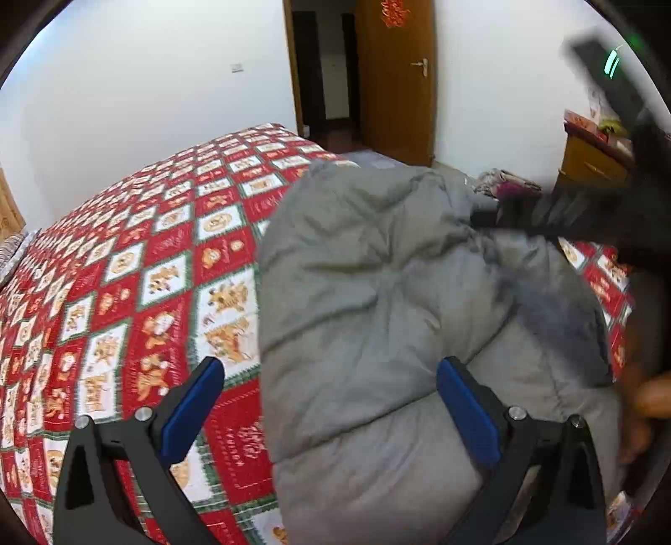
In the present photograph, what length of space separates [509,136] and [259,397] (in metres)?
1.802

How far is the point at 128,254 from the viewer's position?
0.337 metres

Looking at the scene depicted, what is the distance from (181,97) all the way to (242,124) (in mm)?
554

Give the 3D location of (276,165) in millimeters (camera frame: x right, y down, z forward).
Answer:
(-116, -262, 522)

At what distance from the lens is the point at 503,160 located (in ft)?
4.055

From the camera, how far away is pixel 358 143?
260.9cm

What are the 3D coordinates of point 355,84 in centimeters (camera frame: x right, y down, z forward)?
(36.2, -267.7, 266.4)

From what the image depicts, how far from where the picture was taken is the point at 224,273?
0.283 meters

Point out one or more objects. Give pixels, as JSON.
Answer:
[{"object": "grey jacket", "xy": [377, 302]}]

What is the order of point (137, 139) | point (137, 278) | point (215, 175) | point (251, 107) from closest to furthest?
point (137, 278) → point (215, 175) → point (137, 139) → point (251, 107)

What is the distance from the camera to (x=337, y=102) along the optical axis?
117.94 inches

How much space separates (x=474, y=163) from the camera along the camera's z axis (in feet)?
4.808

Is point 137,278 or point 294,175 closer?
point 137,278

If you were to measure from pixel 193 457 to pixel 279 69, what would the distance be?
2248mm

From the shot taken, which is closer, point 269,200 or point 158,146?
point 269,200

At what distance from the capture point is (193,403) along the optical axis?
0.080m

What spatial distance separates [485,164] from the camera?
1382mm

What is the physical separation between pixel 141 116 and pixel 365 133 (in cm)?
213.9
